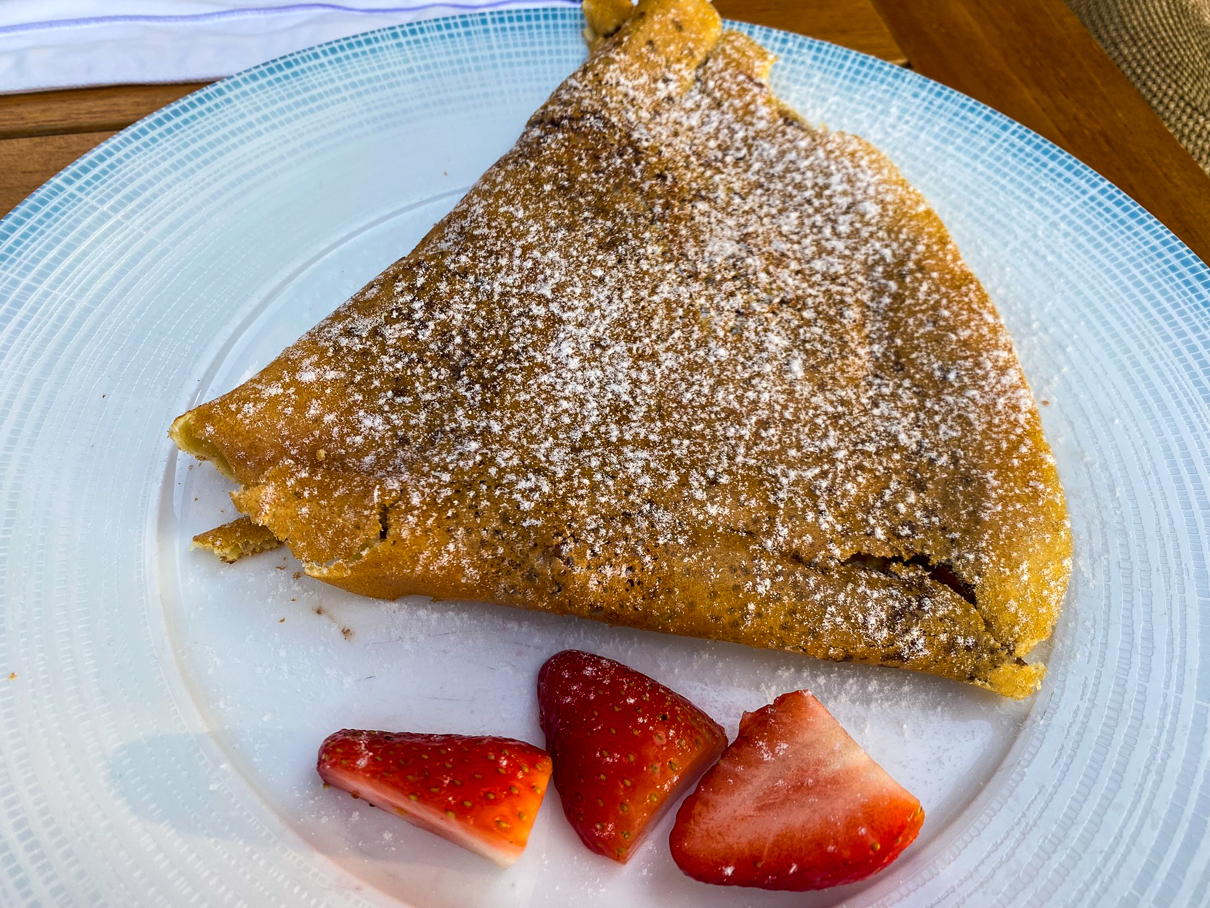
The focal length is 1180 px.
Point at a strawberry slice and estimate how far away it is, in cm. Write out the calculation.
Position in the image: (793, 806)
Endpoints: (676, 821), (906, 792)
Size in the image = sqrt((906 - 676)**2 + (821 - 792)**2) = 232 px
True size ~ 3.6 cm
Depth = focal length * true size / size in the image = 1180 * 3.6 / 232 = 18.3 cm
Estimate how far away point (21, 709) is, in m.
0.196
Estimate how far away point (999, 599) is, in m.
0.199
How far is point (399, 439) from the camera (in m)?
0.206
